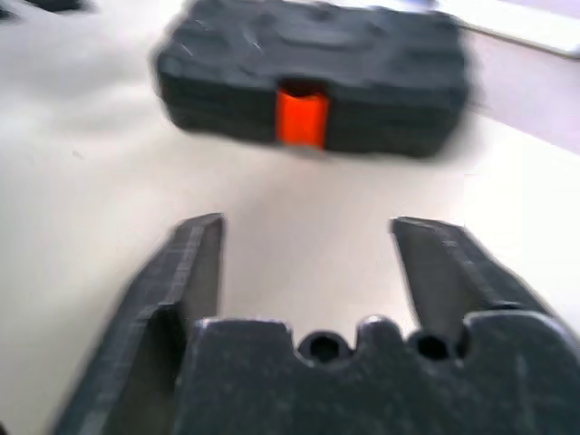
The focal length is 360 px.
Q1. What's the depth of the point at (286,169) in this frame?
A. 26 cm B. 44 cm
A1. A

Q2. How far off is the point at (141,397) from whoever took this picture?
A. 6 cm B. 4 cm C. 15 cm D. 9 cm
A2. A

Q3. Which one is more distant from the lens: the point at (447,332) or the point at (553,149)?
A. the point at (447,332) B. the point at (553,149)
A3. B

Q4. The point at (246,169) is how far from the camera?
A. 13 cm B. 26 cm C. 53 cm
A4. B

Q5. I need to know: is the point at (159,71) nearer the camera than the point at (564,34) is?
A. No B. Yes
A5. B

Q6. Distance between the point at (286,169) and the point at (141,397) please
A. 13 cm B. 8 cm C. 21 cm
A6. C

Q7. I want to know how far the point at (447,332) is from the point at (246,169).
A. 20 cm B. 28 cm
A7. A

